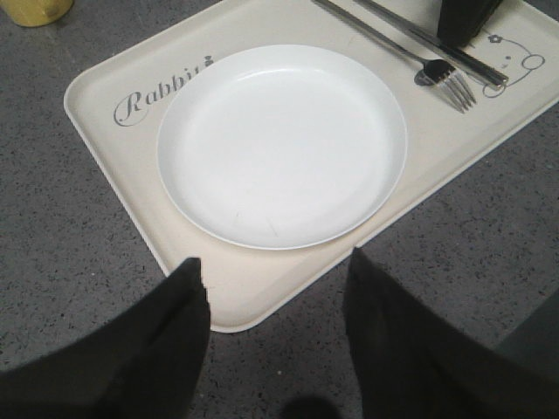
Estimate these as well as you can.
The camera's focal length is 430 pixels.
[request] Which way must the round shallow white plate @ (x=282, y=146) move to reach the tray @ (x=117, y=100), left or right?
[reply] Left
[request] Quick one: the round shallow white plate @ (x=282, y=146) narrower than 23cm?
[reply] Yep
